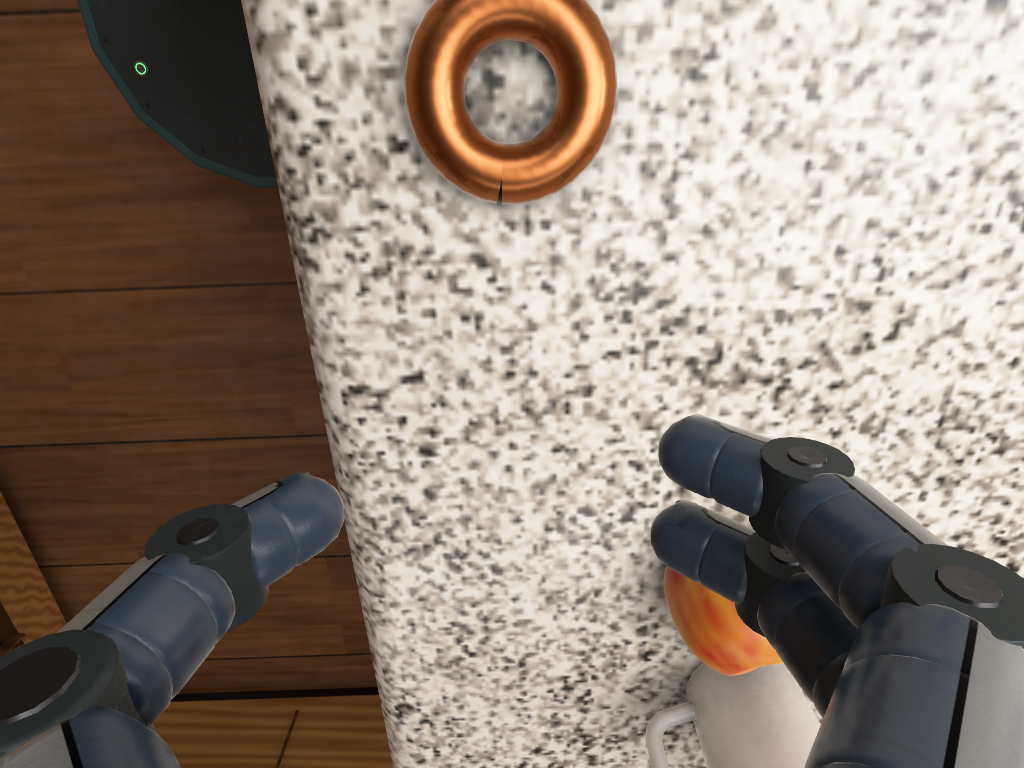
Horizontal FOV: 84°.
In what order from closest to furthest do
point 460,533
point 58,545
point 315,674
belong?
point 460,533, point 58,545, point 315,674

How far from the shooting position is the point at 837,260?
11.06 inches

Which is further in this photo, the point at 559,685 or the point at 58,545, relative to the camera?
the point at 58,545

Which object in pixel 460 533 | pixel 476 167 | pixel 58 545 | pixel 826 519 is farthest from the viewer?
pixel 58 545

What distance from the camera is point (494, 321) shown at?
11.51 inches

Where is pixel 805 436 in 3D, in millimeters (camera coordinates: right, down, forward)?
(168, 30, 323)

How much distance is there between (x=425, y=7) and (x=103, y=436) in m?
1.565

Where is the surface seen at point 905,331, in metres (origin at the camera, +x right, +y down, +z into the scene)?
(0.207, -0.028, 0.297)

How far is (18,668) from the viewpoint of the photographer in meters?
0.067

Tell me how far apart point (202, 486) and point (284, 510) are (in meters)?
1.601

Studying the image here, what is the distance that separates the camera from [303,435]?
55.85 inches

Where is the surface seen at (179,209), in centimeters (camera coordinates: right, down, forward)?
(-70.0, -36.7, 118.7)

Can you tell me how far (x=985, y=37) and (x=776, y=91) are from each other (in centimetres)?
8.8

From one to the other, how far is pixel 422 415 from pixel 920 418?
281mm

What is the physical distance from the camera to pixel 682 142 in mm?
257

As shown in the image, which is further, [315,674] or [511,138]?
[315,674]

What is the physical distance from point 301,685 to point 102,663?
6.770 ft

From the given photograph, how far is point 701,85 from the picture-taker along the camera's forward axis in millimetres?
248

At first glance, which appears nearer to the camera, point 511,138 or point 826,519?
point 826,519

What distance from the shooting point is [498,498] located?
33.9 cm

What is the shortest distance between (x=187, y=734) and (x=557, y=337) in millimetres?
1951

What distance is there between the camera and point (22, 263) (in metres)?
1.231

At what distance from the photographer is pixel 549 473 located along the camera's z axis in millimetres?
332
